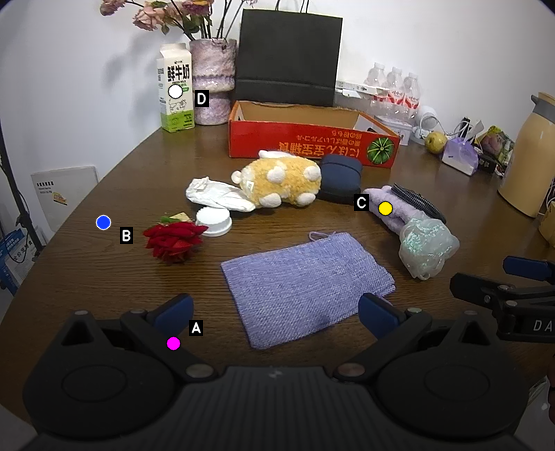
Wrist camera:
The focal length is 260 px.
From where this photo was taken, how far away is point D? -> Seen from the camera, point D lies at a depth of 52.8 centimeters.
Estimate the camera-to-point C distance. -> Measured from the camera, point C is 29.7 centimeters away.
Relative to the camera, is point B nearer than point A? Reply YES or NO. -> NO.
